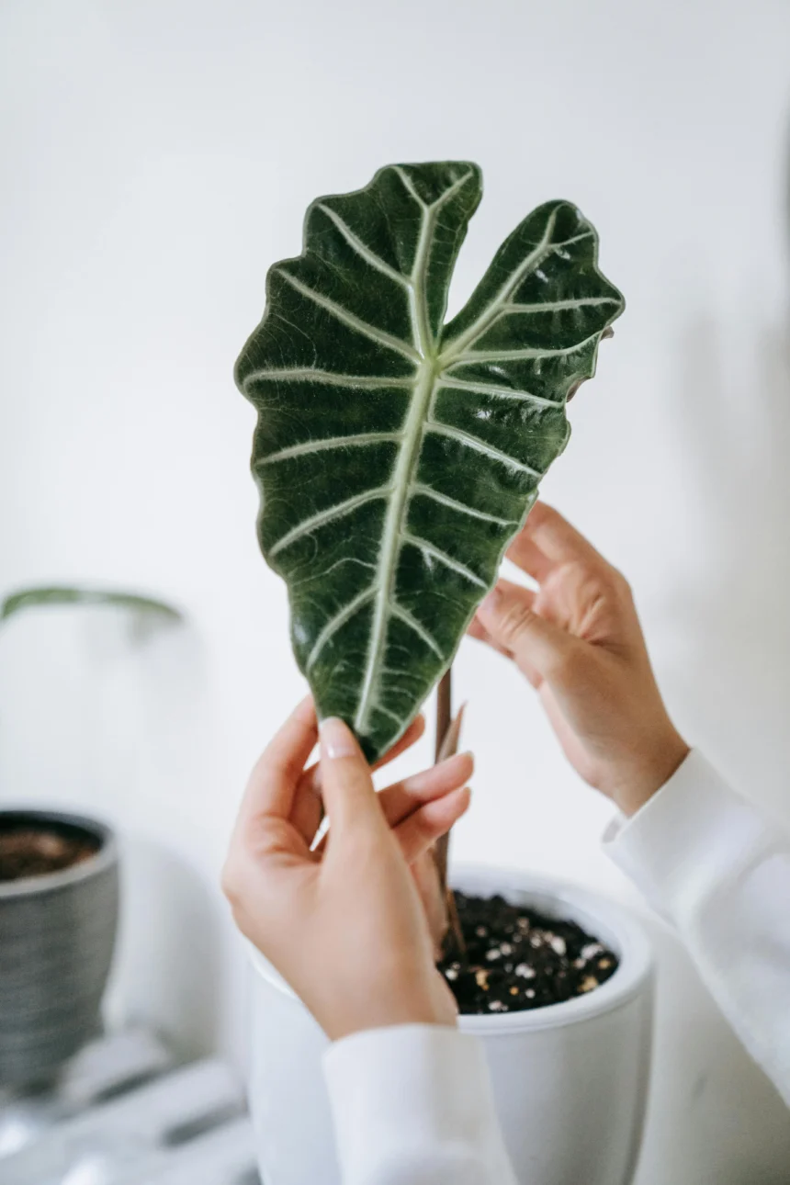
* **nearer of the white shirt cuff seen at (687, 838) and the spot at (347, 973):** the spot at (347, 973)
* **Euclidean the leaf midrib seen at (406, 453)–the white shirt cuff seen at (687, 838):** 26.8cm
* **the pot rim seen at (564, 907) → the alocasia polly leaf seen at (411, 422) length:** 32.9cm
* **the alocasia polly leaf seen at (411, 422) depth estimate:** 62.7cm
* **more distant of the leaf midrib / the pot rim seen at (564, 907):** the pot rim
* **depth gap the spot at (200, 448) vs the spot at (753, 1003):** 30.7cm
* **the spot at (331, 535) camera depth:** 60.4cm
